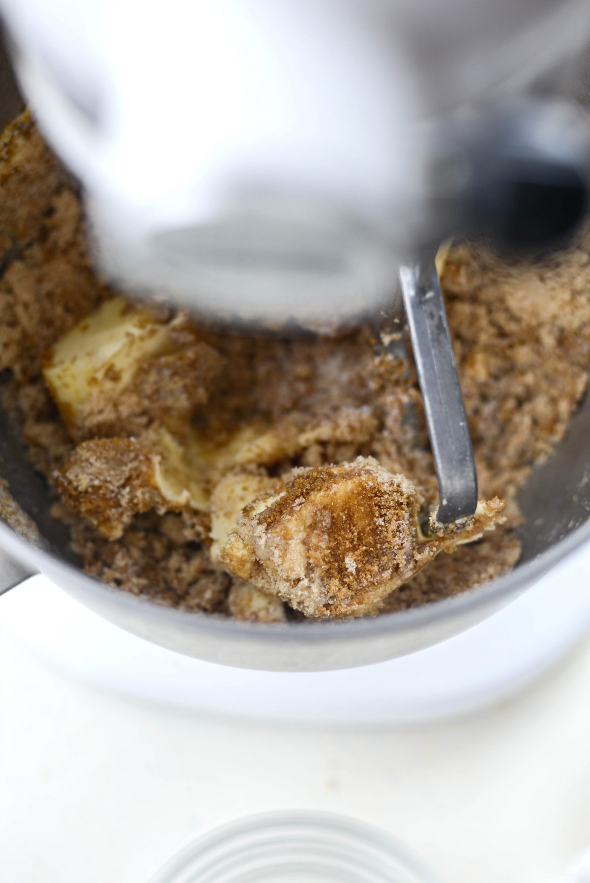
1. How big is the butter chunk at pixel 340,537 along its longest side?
90 millimeters
